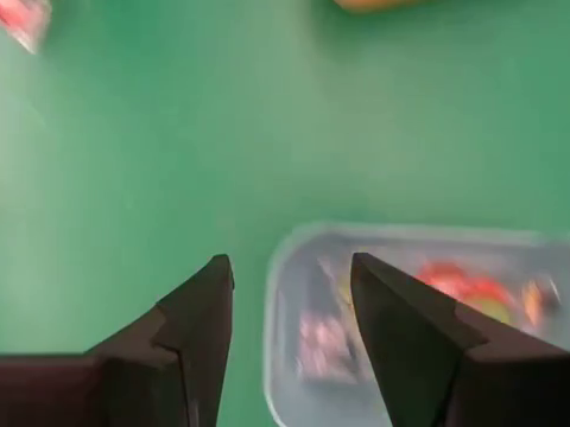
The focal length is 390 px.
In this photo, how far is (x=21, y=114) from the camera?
0.253 metres

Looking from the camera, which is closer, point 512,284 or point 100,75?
point 512,284

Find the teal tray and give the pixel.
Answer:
(539,240)

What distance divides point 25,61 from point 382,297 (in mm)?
293

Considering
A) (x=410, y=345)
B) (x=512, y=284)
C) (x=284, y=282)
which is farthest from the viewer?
(x=512, y=284)

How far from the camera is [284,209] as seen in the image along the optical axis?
0.240m

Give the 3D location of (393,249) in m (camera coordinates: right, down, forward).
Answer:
(0.061, 0.021, 0.226)

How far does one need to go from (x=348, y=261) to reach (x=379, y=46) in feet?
0.428

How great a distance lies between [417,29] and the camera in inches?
9.27

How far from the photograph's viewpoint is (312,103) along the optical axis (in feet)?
0.785

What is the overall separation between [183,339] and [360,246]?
0.577 ft

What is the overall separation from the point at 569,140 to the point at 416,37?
0.104 m

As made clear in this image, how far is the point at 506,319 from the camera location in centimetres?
21.0

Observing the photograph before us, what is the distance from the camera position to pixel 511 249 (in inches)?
8.43

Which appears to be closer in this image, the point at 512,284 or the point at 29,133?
the point at 512,284

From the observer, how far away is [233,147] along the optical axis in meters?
0.242

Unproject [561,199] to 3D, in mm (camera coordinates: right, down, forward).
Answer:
(154, -8, 228)

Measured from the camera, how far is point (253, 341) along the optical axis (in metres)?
0.240
